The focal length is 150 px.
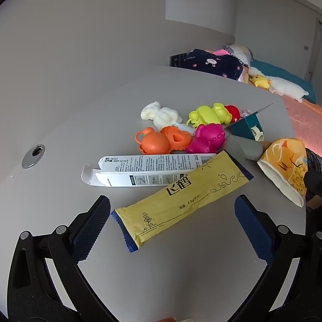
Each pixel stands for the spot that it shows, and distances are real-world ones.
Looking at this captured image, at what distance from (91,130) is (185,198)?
21.9cm

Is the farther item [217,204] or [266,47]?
[266,47]

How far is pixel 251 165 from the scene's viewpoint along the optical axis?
0.20 metres

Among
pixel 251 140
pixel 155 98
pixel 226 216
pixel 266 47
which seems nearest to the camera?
pixel 226 216

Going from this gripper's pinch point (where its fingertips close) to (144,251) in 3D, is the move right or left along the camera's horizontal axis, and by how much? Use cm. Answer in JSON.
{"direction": "left", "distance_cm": 2.9}

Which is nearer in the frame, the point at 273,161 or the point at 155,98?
the point at 273,161

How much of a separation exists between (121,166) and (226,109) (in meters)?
0.20

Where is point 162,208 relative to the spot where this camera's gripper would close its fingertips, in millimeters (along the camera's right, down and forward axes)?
(-11, 10, 4)

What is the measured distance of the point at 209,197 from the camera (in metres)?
0.14

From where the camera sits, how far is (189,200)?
13.5 centimetres

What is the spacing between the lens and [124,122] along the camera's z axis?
0.27 metres

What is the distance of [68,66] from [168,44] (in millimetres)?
457

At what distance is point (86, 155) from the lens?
220 millimetres

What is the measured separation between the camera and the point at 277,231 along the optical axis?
0.186 feet

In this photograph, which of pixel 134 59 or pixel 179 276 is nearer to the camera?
pixel 179 276

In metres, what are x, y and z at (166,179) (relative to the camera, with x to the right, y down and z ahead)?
(0.007, 0.022, 0.176)

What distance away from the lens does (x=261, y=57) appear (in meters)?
1.85

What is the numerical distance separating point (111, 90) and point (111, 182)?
1.040 feet

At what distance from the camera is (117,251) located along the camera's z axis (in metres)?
0.13

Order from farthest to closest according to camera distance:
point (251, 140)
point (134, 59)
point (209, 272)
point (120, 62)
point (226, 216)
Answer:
point (134, 59) → point (120, 62) → point (251, 140) → point (226, 216) → point (209, 272)

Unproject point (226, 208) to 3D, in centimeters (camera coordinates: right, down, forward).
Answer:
(7.4, 5.6, 15.8)

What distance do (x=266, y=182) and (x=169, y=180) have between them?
5.40 inches

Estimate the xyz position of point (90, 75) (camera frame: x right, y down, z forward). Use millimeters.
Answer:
(-178, -208, 307)

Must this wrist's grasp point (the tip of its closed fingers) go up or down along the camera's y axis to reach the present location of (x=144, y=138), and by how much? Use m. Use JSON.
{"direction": "up", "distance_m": 0.061}

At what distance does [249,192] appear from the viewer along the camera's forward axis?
16.9 cm

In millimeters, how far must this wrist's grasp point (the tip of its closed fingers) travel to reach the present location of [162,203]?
13

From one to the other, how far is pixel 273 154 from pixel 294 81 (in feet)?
6.35
